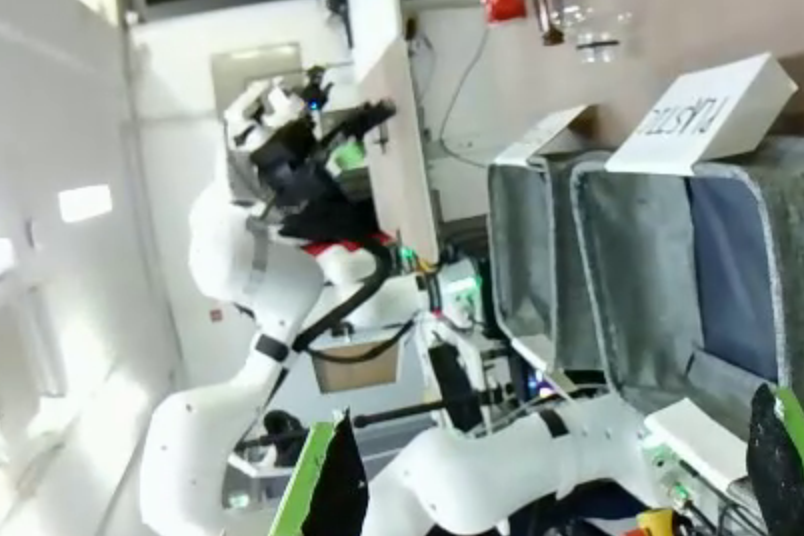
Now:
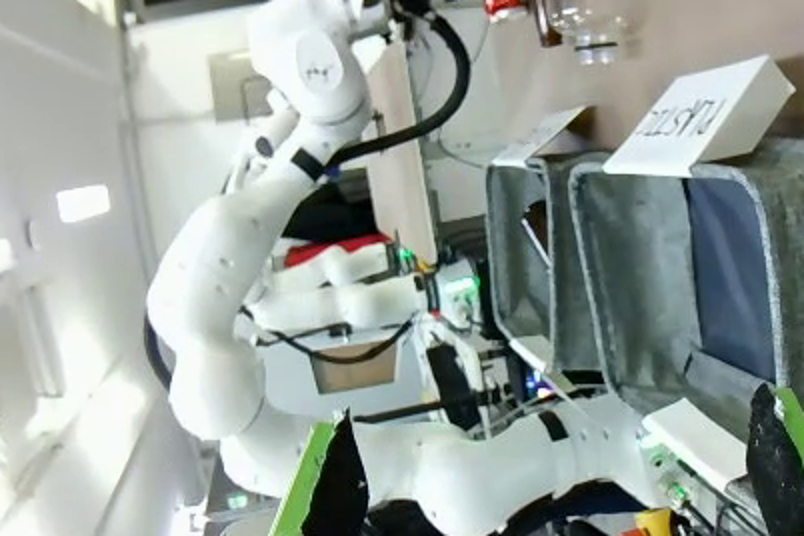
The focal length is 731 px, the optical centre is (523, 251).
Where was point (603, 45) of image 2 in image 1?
[604, 43]
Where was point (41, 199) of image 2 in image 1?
[42, 198]
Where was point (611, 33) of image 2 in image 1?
[612, 31]
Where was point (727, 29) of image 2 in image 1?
[728, 27]
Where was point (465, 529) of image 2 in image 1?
[465, 526]
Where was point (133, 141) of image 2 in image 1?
[135, 140]
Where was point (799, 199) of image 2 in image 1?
[801, 197]
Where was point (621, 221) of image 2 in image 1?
[622, 219]
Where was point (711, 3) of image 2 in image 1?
[712, 1]
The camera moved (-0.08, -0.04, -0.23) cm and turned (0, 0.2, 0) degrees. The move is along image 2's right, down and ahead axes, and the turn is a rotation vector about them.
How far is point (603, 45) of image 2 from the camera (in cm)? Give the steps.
In image 1: (604, 43)
Lens distortion: small
With the camera's turn undone = (604, 43) rotated by (0, -0.2, 0) degrees = (601, 43)
Shift in x = 601 - 603 = -2 px, too small to triangulate
Depth by eye ~ 72.9 cm
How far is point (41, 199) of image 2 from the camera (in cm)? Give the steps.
In image 1: (42, 198)
Lens distortion: too large to triangulate
Depth by eye ~ 316.4 cm
